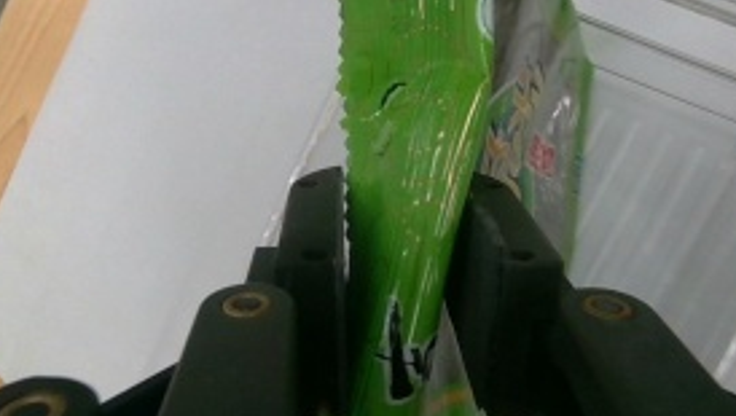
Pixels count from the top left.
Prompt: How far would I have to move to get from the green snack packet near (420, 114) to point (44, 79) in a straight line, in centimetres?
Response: 24.8

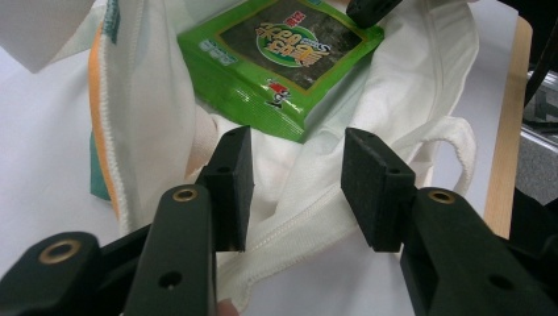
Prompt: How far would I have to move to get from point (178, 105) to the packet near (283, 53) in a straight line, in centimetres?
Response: 11.5

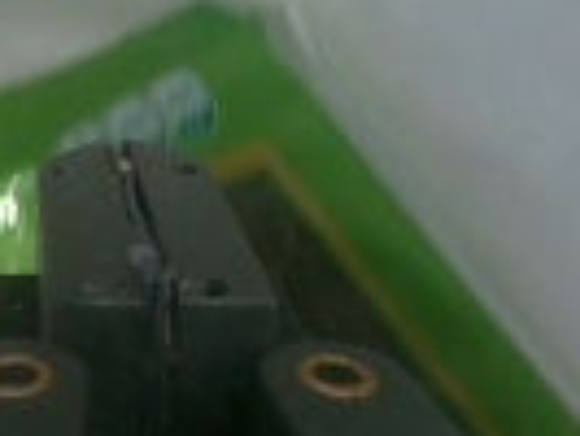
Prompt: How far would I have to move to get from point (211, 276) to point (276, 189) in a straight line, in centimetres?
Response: 8.1

